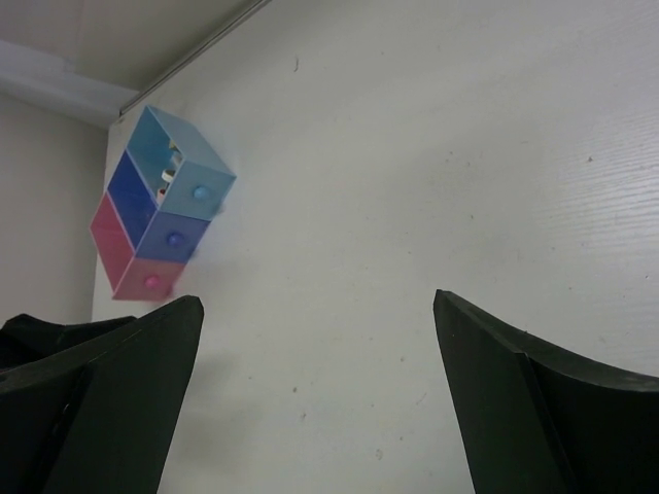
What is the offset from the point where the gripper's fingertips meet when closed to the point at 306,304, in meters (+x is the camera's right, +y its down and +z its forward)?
(-0.020, 0.036, 0.265)

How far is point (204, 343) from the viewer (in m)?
0.52

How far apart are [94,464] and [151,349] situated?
3.1cm

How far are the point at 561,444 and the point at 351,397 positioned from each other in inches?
12.25

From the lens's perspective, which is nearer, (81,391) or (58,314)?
(81,391)

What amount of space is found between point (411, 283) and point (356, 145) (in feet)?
0.49

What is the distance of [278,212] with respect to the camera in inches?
18.15

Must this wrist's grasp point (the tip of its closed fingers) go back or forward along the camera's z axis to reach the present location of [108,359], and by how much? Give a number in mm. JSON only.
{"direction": "back", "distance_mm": 60}

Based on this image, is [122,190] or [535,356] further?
[122,190]

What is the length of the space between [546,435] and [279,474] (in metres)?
0.39

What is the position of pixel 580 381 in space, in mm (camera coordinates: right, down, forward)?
(43, 22, 69)

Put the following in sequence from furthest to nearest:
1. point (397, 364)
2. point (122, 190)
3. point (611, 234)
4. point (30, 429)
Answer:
point (122, 190) → point (397, 364) → point (611, 234) → point (30, 429)

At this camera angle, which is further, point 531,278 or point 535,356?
point 531,278

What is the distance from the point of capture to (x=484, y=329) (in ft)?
0.34

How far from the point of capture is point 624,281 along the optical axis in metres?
0.25

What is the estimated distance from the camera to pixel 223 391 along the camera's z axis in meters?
0.48

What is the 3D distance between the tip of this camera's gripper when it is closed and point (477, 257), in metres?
0.20

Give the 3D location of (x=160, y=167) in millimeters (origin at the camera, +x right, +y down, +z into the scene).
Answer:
(-250, -121, 592)

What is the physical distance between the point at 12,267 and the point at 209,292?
467 millimetres

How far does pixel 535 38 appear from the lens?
0.996ft

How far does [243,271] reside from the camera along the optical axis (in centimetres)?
48.6

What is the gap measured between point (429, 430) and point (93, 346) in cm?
27.9

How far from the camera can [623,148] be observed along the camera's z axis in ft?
0.85

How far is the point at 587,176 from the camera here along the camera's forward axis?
0.27 meters

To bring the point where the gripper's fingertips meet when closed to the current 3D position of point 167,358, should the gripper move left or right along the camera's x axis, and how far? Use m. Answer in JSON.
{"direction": "left", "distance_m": 0.043}

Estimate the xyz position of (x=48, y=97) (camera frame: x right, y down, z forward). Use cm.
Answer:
(-56.6, -30.6, 80.5)

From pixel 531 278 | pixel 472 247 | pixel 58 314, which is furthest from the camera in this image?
pixel 58 314
